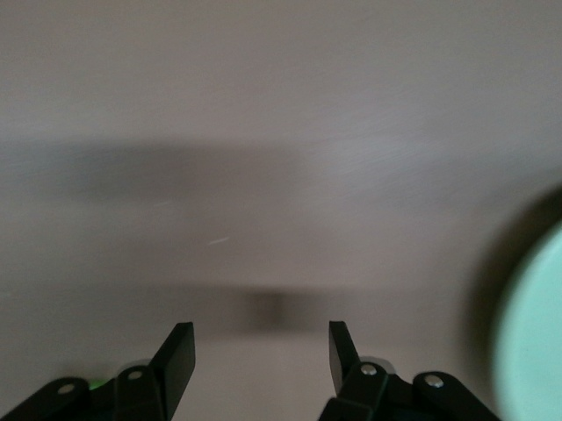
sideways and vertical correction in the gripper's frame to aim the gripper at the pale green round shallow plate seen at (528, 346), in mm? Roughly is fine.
right 158 millimeters; down 25 millimeters
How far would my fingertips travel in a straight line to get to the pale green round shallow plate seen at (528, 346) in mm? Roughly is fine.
~164 millimeters
